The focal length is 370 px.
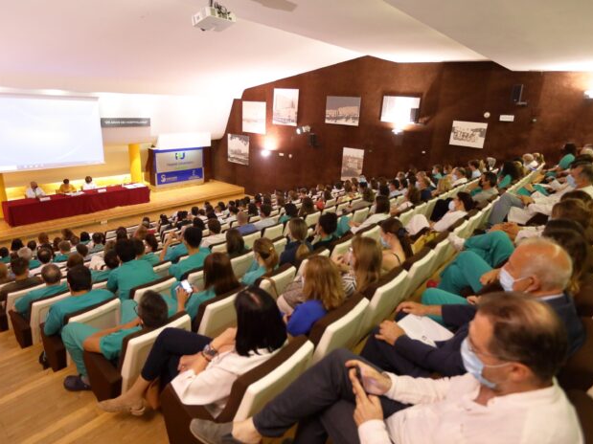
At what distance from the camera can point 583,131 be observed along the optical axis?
8.66 m

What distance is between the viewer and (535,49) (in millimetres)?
5755

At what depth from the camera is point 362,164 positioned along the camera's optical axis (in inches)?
486

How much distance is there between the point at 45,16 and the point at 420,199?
23.4ft

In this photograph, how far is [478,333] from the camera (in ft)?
4.31

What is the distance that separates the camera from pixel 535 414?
3.82ft

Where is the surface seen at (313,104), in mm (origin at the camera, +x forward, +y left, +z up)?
(13184, -612, 4209)

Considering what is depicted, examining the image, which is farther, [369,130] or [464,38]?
[369,130]

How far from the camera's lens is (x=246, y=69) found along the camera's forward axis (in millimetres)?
11784

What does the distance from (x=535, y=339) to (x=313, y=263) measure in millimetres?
1429

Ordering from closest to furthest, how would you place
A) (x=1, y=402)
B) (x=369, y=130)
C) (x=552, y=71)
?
(x=1, y=402) < (x=552, y=71) < (x=369, y=130)

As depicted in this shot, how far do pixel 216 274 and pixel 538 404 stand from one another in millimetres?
2207

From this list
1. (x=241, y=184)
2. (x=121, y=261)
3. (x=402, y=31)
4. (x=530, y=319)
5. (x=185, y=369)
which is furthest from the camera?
(x=241, y=184)

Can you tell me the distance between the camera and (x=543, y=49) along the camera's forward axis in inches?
225

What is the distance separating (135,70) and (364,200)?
7.41 m

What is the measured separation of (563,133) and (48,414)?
10.9 m

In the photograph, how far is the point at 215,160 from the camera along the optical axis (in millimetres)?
17283

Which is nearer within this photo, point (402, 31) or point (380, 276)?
point (380, 276)

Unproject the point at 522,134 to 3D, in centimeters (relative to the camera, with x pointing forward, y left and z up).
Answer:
(941, -570, 221)

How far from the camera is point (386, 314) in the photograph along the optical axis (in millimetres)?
2966

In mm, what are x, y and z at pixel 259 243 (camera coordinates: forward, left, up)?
(3510, 360, -207)

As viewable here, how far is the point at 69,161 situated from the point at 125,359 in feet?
36.9

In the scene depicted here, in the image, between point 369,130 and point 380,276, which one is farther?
point 369,130
